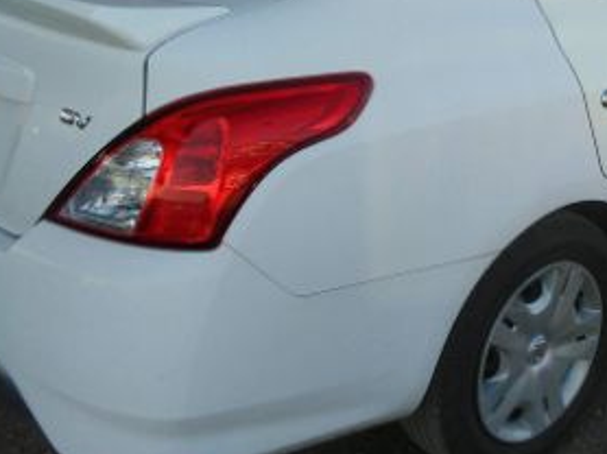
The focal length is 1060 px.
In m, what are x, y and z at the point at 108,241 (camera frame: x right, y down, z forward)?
(-0.34, 0.02, 1.93)

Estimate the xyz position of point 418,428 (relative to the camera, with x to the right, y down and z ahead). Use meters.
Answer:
(0.26, 0.45, 2.40)

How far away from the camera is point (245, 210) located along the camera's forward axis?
6.17ft

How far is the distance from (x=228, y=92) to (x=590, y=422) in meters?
1.50

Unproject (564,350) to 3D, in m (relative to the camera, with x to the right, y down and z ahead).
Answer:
(0.64, 0.30, 2.56)

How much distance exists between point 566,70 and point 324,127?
0.64 meters

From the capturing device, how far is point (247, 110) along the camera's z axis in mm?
1884

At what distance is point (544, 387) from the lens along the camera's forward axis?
255cm

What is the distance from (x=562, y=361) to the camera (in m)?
2.57

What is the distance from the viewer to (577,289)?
98.8 inches

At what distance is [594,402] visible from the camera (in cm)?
288

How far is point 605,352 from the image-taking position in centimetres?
270

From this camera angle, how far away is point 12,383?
6.90ft

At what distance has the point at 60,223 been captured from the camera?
1996mm

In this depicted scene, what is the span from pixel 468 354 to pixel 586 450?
2.08ft
